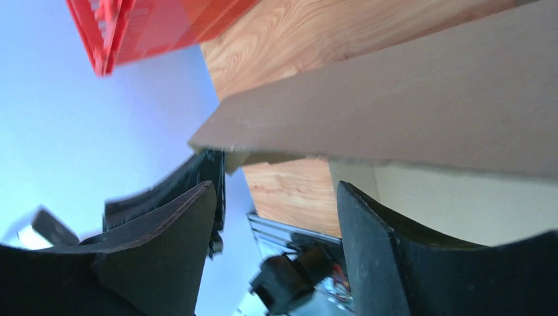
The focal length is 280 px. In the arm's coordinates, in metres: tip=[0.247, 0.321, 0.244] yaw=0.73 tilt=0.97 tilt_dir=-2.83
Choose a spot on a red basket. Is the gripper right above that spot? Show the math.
Red basket: pixel (185, 20)
Spot straight below the gripper: (466, 100)
Gap right in the image ≈ -0.323 m
Gap up in the image ≈ 0.059 m
Image right, in the arm's axes = (cos(yaw), sin(yaw)) = (cos(0.73), sin(0.73)) = (0.745, 0.667)
Image up, in the arm's axes = (-sin(yaw), cos(yaw)) = (-0.667, 0.745)
Move = gap right × image right + gap up × image up = -0.323 × (0.745, 0.667) + 0.059 × (-0.667, 0.745) = (-0.280, -0.171) m
Goal = tip + move = (0.247, 0.321) + (-0.280, -0.171) = (-0.033, 0.150) m
Length of the move = √((-0.280)² + (-0.171)²) = 0.328 m
Lined up (within 0.02 m)? 0.328 ≥ 0.02, so no
